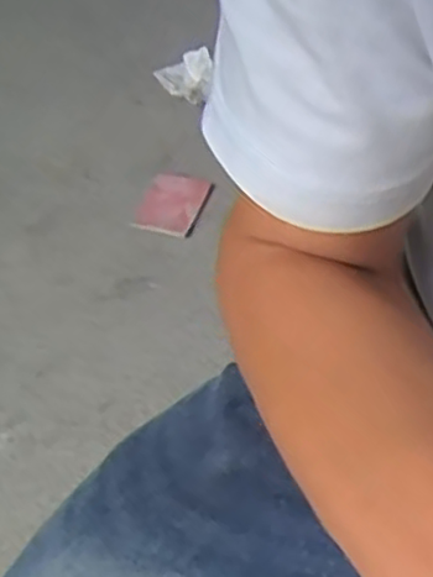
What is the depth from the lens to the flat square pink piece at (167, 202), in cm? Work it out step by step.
Edges: (186, 175), (157, 232)
Physical span parallel to the image plane ~ 8.4 cm
Span in pixels = sqrt((186 - 157)**2 + (232 - 175)**2) = 64 px
Focal length ~ 790 px
Distance from the camera = focal length * physical span / span in pixels = 790 * 8.4 / 64 = 103.7 cm
